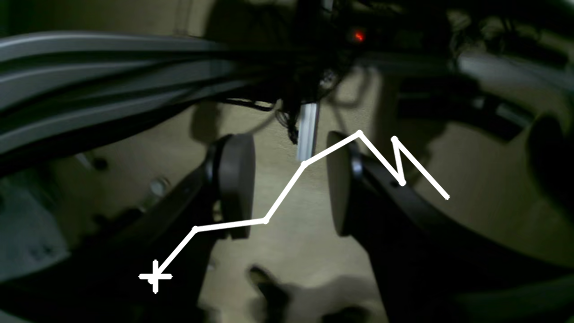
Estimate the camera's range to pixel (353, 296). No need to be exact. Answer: 0.27 meters
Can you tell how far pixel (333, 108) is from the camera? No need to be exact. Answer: 0.21 meters
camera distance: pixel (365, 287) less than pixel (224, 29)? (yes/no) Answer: No
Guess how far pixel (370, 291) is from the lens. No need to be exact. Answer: 0.26 meters
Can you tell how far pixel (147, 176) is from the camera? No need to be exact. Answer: 0.27 meters
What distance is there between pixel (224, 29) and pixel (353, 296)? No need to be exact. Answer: 0.29 meters
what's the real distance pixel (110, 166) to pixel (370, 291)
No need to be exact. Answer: 0.32 meters
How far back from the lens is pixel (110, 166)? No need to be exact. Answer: 0.29 meters
